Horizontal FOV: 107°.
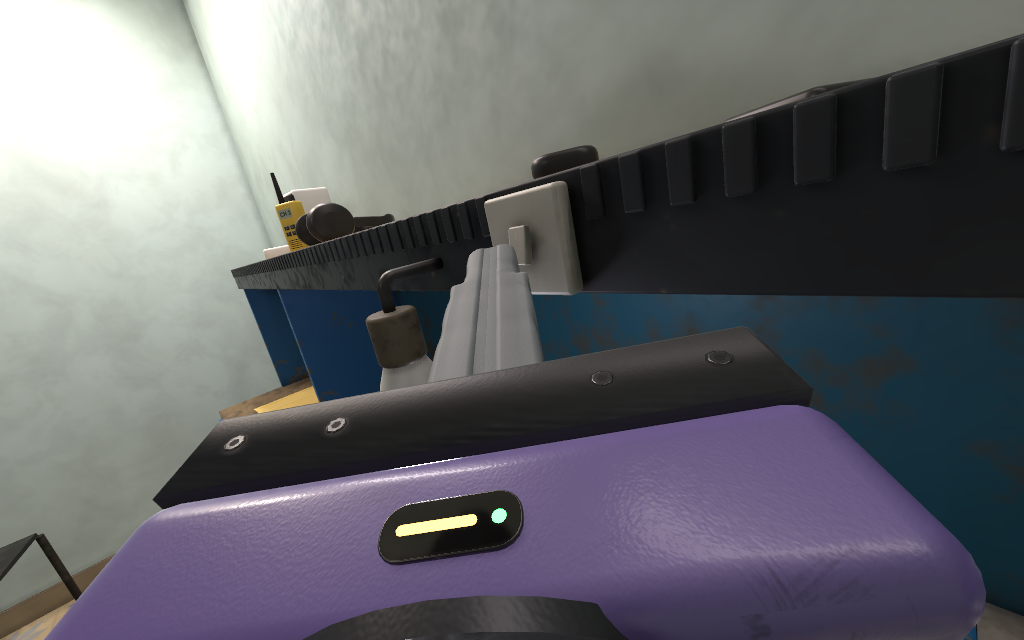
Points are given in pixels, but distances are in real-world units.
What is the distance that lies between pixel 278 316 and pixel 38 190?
1.173m

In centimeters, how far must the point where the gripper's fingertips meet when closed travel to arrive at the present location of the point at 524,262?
3.5

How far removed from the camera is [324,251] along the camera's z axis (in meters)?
0.516

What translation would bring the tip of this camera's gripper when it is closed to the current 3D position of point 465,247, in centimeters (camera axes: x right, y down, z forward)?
(-2.7, -3.0, 10.0)

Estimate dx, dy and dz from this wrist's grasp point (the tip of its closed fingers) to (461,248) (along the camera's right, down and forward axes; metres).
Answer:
(-0.030, -0.030, 0.104)

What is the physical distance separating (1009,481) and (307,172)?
163.4 cm

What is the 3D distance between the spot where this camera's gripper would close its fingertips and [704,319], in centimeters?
36.3

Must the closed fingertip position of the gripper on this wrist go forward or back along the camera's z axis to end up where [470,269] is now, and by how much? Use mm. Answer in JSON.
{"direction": "back", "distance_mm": 25}

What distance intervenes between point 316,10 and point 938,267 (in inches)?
48.97

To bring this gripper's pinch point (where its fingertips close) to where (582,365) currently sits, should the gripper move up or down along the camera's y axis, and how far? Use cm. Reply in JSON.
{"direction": "down", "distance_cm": 3.3}

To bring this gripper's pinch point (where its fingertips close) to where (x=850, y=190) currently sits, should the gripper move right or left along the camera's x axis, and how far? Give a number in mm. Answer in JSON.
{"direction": "right", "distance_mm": 116}

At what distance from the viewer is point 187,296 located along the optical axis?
6.069ft

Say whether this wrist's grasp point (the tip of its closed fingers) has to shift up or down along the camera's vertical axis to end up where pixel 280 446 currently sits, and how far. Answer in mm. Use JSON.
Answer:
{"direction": "down", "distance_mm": 47}

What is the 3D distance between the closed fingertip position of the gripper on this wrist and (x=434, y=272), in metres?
0.157

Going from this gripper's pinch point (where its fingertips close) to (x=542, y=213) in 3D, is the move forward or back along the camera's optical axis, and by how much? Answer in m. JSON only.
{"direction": "forward", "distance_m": 0.020}

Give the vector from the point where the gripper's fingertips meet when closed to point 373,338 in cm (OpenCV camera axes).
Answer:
(-9.4, 3.7, 9.8)

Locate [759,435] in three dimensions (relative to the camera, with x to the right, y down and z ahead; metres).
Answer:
(0.034, 0.016, 0.052)

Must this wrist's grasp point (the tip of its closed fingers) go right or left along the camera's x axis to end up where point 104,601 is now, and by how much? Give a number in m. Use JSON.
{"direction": "left", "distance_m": 0.046}

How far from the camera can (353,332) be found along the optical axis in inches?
39.61

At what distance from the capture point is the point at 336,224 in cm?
70.0
